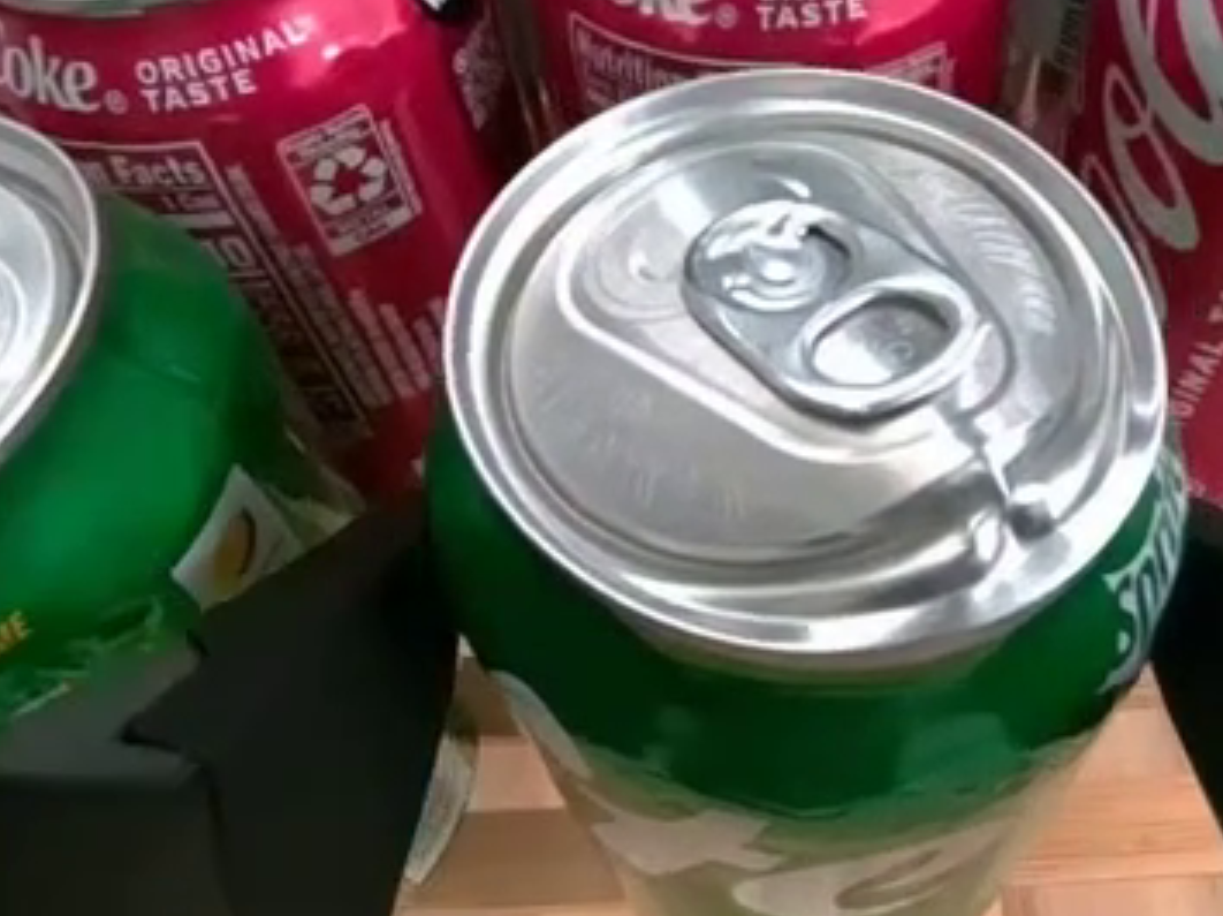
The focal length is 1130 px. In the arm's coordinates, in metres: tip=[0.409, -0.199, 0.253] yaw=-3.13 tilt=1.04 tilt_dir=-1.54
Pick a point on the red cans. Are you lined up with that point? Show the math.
Red cans: pixel (215, 63)
Going straight down, the gripper lands at: (828, 529)
Error right in the picture ≈ -0.064 m
Error up in the picture ≈ 0.046 m
Picture right, in the arm's axes = (cos(yaw), sin(yaw)) = (cos(-3.13), sin(-3.13)) = (-1.000, -0.012)
Picture up, in the arm's axes = (-sin(yaw), cos(yaw)) = (0.012, -1.000)
Move = error right × picture right + error up × picture up = -0.064 × (-1.000, -0.012) + 0.046 × (0.012, -1.000) = (0.065, -0.045) m
Target = tip + move = (0.409, -0.199) + (0.065, -0.045) = (0.474, -0.244) m
Length of the move = √(0.065² + (-0.045)²) = 0.079 m
Lined up (within 0.02 m)? 0.079 ≥ 0.02, so no
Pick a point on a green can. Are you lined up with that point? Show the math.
Green can: pixel (799, 513)
Going straight down, the gripper lands at: (828, 529)
Error right in the picture ≈ -0.004 m
Error up in the picture ≈ -0.015 m
Picture right, in the arm's axes = (cos(yaw), sin(yaw)) = (cos(-3.13), sin(-3.13)) = (-1.000, -0.012)
Picture up, in the arm's axes = (-sin(yaw), cos(yaw)) = (0.012, -1.000)
Move = error right × picture right + error up × picture up = -0.004 × (-1.000, -0.012) + (-0.015) × (0.012, -1.000) = (0.004, 0.015) m
Target = tip + move = (0.409, -0.199) + (0.004, 0.015) = (0.413, -0.184) m
Length of the move = √(0.004² + 0.015²) = 0.016 m
Lined up (within 0.02 m)? 0.016 < 0.02, so yes
